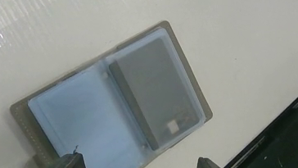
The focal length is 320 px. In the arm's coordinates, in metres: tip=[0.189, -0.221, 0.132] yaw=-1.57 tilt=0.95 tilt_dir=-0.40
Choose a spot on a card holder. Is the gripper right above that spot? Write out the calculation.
Card holder: at (88, 123)
Going straight down, the gripper lands at: (75, 141)
Gap right in the picture ≈ 0.010 m
Gap up in the picture ≈ 0.014 m
Picture right, in the arm's axes = (cos(yaw), sin(yaw)) = (cos(-1.57), sin(-1.57)) = (0.001, -1.000)
Picture up, in the arm's axes = (-sin(yaw), cos(yaw)) = (1.000, 0.001)
Move = gap right × picture right + gap up × picture up = 0.010 × (0.001, -1.000) + 0.014 × (1.000, 0.001) = (0.014, -0.010) m
New position = tip + move = (0.189, -0.221) + (0.014, -0.010) = (0.203, -0.231) m
Distance to move = √(0.014² + (-0.010)²) = 0.017 m
Lined up (within 0.02 m)? 0.017 < 0.02, so yes
